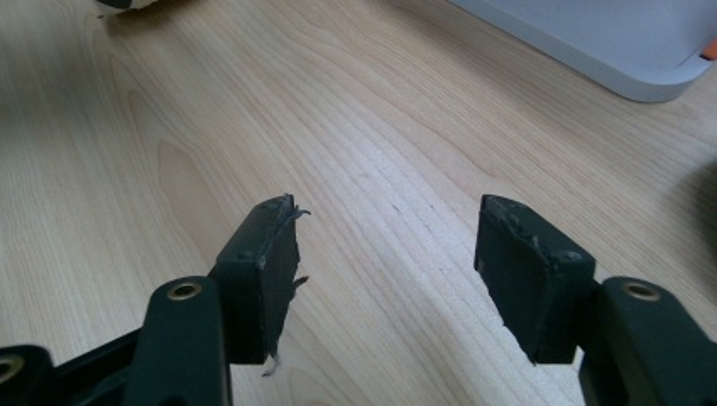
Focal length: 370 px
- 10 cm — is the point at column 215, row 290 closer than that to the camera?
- Yes.
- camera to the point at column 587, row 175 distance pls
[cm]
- Approximately 17.4 cm.
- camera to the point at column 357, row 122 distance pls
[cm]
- Approximately 20.9 cm.
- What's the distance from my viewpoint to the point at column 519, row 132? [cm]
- Approximately 19.0 cm.
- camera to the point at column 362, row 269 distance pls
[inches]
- Approximately 6.7 in.
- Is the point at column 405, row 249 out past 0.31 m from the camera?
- No.
